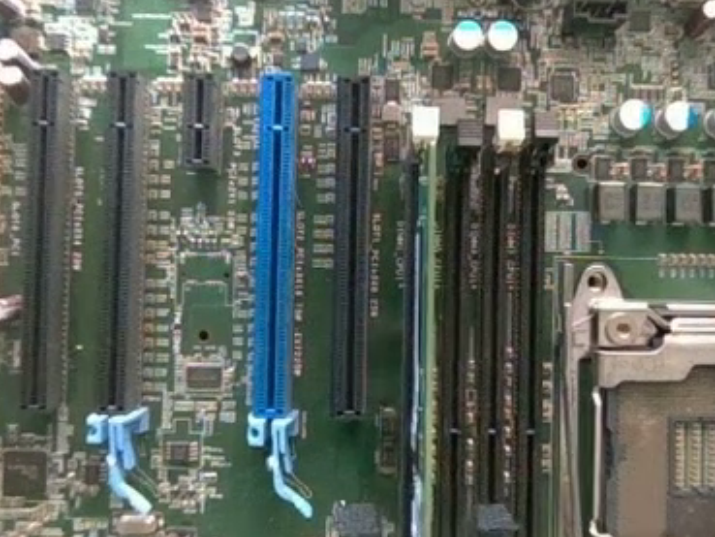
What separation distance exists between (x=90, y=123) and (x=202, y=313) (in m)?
0.061

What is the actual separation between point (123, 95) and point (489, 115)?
0.098 meters

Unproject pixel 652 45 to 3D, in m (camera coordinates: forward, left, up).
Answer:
(0.210, -0.083, 0.063)

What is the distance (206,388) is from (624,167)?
5.15 inches

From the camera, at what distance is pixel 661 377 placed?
20.2cm

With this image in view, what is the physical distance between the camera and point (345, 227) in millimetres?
206

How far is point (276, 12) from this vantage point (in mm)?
212

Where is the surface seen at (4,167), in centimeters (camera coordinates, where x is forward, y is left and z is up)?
(21.2, 9.7, 2.8)

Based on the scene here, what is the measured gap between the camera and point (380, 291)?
210 millimetres

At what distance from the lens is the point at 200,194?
212 mm

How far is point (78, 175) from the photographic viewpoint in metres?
0.212

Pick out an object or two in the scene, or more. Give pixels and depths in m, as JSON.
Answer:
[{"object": "motherboard", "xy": [204, 297], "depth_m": 0.211}, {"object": "ram", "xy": [427, 355], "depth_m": 0.199}]

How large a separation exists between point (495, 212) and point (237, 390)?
86 mm

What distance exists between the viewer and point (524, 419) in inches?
8.11

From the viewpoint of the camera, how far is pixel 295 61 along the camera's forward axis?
212mm
